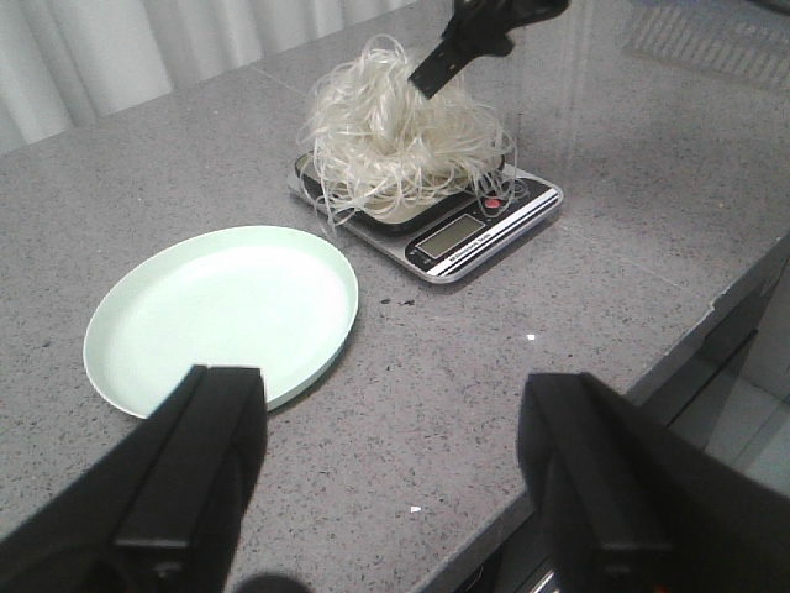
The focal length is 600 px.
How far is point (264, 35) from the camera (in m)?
0.817
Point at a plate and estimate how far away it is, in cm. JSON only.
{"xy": [262, 297], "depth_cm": 44.4}
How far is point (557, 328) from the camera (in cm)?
40.1
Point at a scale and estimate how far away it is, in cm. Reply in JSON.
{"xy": [440, 241], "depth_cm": 44.5}
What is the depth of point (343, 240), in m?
0.491
